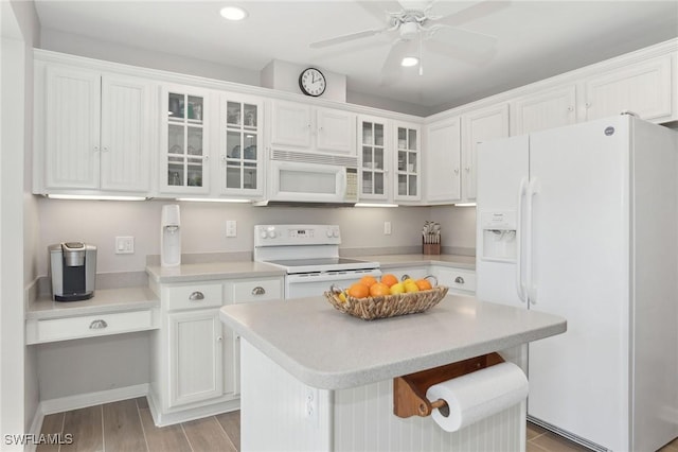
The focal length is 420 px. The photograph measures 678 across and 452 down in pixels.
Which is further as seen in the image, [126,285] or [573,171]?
[126,285]

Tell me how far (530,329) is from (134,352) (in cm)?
273

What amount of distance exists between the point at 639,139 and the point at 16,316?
10.7 feet

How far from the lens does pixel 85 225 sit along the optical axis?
2.85 meters

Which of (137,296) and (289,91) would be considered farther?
(289,91)

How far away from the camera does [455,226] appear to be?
4148 millimetres

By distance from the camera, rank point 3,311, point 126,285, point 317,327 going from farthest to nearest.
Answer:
point 126,285 → point 3,311 → point 317,327

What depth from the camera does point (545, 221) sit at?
96.1 inches

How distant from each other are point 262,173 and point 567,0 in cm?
220

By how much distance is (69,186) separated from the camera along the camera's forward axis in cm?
254

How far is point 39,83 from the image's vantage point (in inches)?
96.7

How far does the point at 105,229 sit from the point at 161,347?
96 cm

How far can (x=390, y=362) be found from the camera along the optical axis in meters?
0.99

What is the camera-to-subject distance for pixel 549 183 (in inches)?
95.3

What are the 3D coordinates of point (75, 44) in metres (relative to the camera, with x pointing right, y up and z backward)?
(-1.77, 1.22, -2.84)

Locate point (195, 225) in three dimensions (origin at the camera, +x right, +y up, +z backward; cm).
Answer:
(-109, 0, -321)

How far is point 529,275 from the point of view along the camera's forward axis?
248cm

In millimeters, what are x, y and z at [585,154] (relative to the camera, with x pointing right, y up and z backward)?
(1315, 382, -2262)

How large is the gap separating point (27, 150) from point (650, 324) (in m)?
3.42

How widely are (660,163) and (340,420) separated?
2.27 metres

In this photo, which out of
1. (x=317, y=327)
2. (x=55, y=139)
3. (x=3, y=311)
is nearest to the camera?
(x=317, y=327)

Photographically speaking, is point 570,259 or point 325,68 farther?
point 325,68

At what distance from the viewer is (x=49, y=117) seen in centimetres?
249
